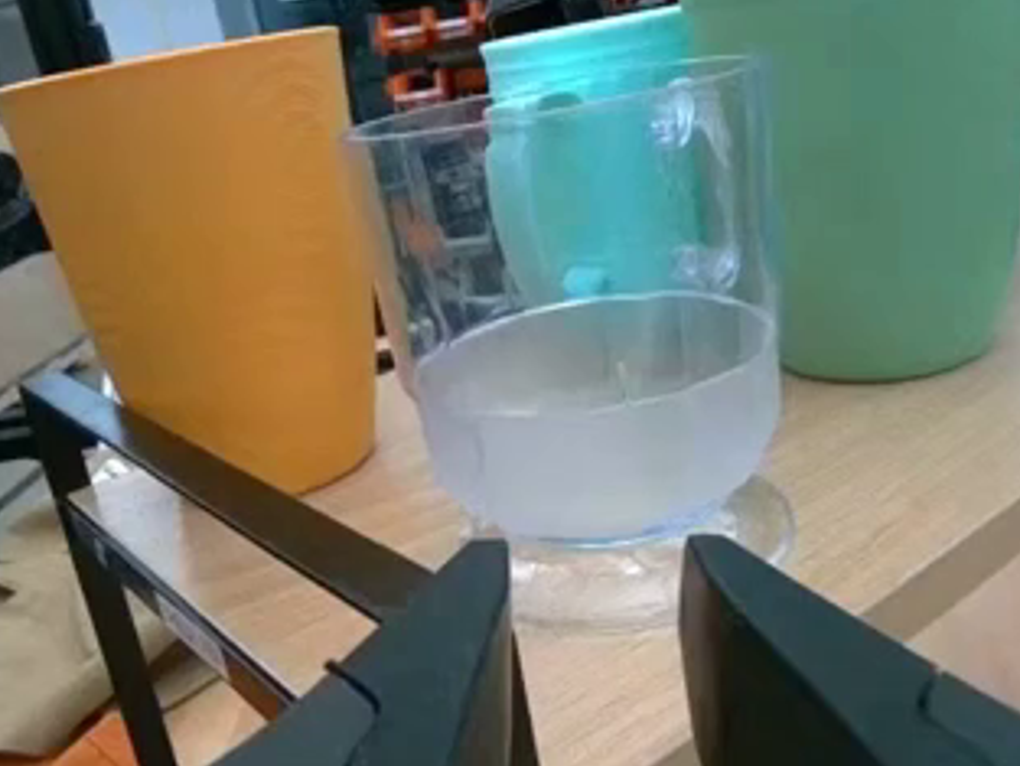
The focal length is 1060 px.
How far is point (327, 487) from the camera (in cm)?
26.3
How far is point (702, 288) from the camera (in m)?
0.164
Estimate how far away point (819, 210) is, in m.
0.241
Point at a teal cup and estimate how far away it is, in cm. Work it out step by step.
Position in the image: (591, 200)
Edges: (485, 163), (651, 150)
Span in the image = √((651 - 485)² + (163 - 150)²) = 167 px
True span ≈ 2.4 cm
Distance from the camera = focal length × true span / span in the image = 1060 × 2.4 / 167 = 15.2 cm
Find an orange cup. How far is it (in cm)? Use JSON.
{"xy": [177, 148], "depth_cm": 21.6}
